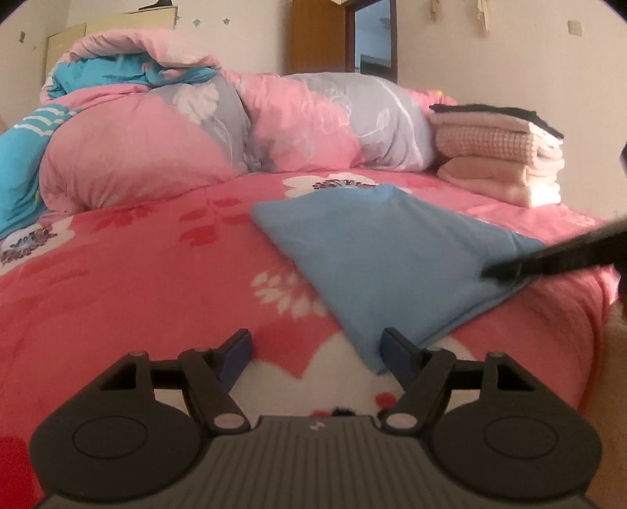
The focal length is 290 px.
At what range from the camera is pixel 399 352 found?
0.388 ft

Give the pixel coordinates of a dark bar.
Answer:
(557, 259)

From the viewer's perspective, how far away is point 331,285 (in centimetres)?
20.1

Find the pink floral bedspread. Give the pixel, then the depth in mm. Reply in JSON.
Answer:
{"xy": [129, 282], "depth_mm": 217}

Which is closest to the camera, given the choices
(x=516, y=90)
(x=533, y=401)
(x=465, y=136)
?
(x=533, y=401)

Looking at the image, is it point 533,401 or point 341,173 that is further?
point 341,173

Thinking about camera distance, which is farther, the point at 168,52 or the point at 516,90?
the point at 516,90

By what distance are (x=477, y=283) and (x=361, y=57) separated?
318.2 cm

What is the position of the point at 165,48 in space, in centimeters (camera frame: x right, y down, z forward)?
(-31.4, -46.2, 42.1)

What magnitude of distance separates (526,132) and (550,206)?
0.212m

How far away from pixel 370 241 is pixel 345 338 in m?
0.119

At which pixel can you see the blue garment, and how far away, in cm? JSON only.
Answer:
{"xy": [396, 259], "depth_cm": 22.9}

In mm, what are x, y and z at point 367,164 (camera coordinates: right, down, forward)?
(131, -262, 698)

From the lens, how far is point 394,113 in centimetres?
60.4

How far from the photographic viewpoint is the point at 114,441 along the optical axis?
0.044 m

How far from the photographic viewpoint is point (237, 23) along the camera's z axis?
1846mm

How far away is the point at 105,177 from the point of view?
0.388 meters

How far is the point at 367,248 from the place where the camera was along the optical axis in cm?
24.6

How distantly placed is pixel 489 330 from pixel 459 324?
2.3cm

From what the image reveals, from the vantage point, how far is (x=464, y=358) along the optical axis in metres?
0.142
